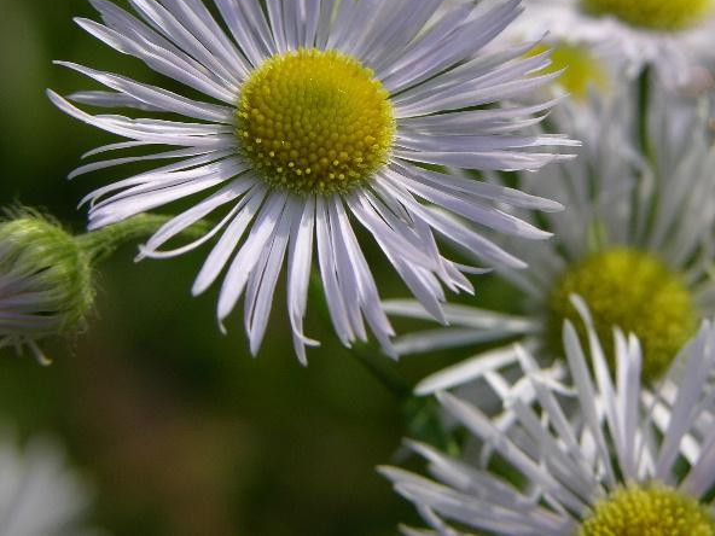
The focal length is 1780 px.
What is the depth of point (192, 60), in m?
0.069
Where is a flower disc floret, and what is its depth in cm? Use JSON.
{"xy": [314, 121], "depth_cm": 6.9}
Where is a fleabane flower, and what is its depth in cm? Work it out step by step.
Location: (318, 112)
Opposite edges: (79, 22), (557, 207)
Span in the image = √((557 − 79)² + (207 − 22)²) = 513 px
Real span ≈ 2.0 cm
Depth = focal length × real span ÷ span in the image = 1780 × 2.0 ÷ 513 = 6.9 cm
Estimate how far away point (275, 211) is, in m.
0.067
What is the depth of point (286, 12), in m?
0.071
